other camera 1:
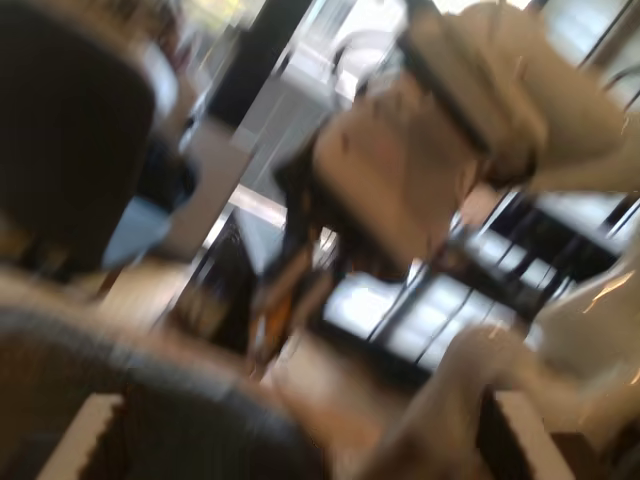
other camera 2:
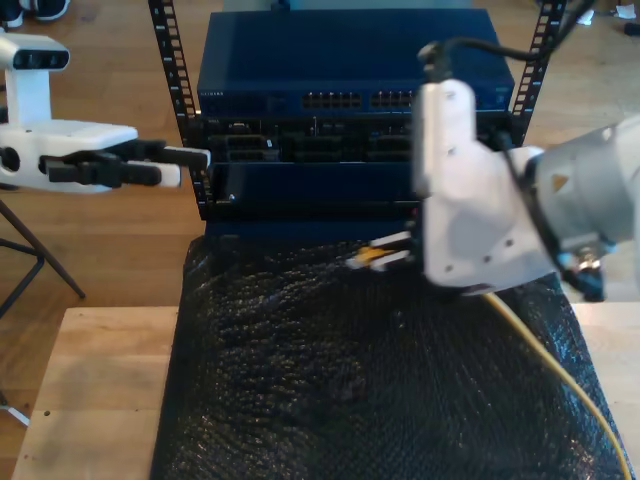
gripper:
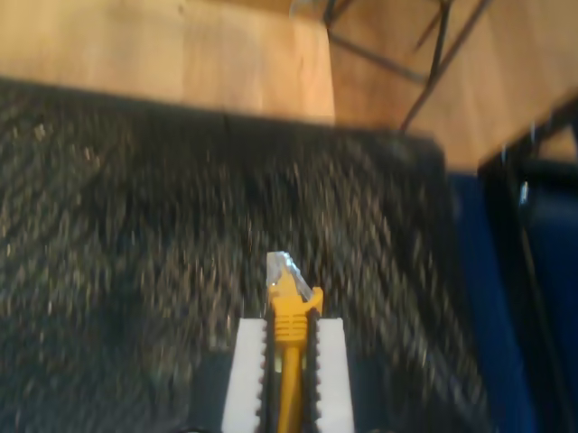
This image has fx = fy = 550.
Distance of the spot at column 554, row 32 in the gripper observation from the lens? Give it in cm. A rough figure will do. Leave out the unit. 196
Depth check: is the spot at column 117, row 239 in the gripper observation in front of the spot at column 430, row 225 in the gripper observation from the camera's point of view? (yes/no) yes
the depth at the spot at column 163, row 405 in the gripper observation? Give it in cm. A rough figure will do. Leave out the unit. 38
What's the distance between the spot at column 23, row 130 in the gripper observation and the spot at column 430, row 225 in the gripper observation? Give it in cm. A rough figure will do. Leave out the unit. 35
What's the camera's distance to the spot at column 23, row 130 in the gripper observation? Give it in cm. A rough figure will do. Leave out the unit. 42
